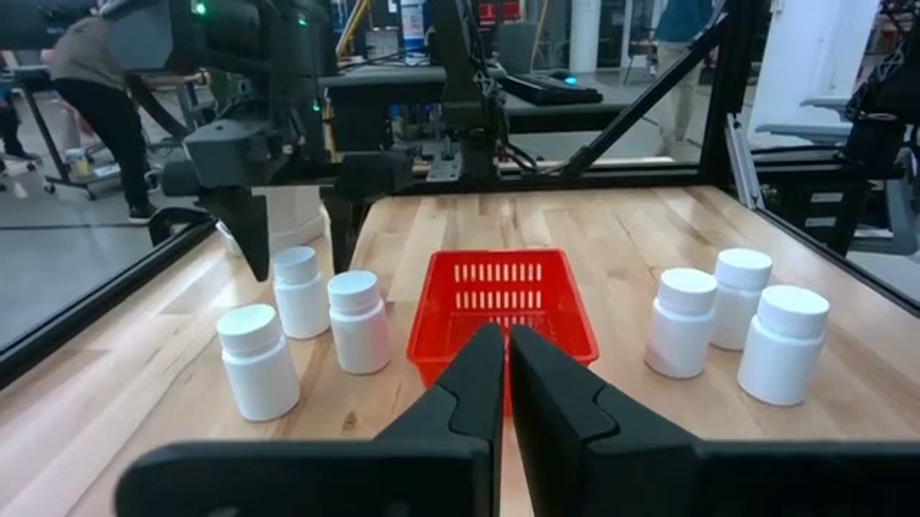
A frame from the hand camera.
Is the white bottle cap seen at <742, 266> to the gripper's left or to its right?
Right
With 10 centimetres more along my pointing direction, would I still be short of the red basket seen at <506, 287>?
Yes
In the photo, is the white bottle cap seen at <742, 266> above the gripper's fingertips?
Yes
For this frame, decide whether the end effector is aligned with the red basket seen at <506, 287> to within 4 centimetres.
No
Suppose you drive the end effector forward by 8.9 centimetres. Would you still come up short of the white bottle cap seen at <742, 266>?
Yes
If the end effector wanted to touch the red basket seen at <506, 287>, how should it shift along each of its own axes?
Right: 2.2 centimetres, then down: 8.5 centimetres, then forward: 23.4 centimetres
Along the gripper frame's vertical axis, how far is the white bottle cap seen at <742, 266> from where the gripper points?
Down: 4.1 centimetres
